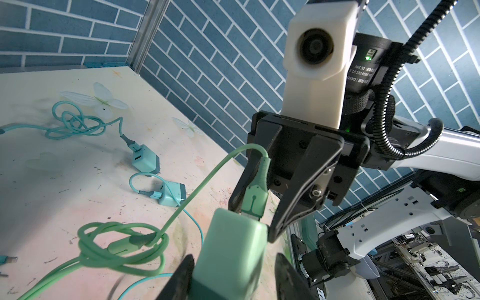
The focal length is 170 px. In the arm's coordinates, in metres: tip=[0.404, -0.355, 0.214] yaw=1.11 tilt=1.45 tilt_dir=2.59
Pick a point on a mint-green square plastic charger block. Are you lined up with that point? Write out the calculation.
Mint-green square plastic charger block: at (233, 249)
Where the gripper would land, going straight down: below the image
Offset right in the image ≈ -0.011 m
Offset up in the image ≈ -0.003 m
Image right, in the arm's axes = (cos(yaw), sin(yaw)) = (cos(1.11), sin(1.11)) = (0.445, 0.896)
Image up, in the arm's axes = (-sin(yaw), cos(yaw)) = (-0.896, 0.445)
Move = offset right × image right + offset up × image up = -0.011 × (0.445, 0.896) + (-0.003) × (-0.896, 0.445) = (-0.002, -0.011) m
Target = tip + move = (0.404, -0.355) + (-0.002, -0.011) = (0.402, -0.366) m
Length of the move = √((-0.002)² + (-0.011)²) = 0.011 m
Lined up (within 0.02 m)? 0.011 < 0.02, so yes
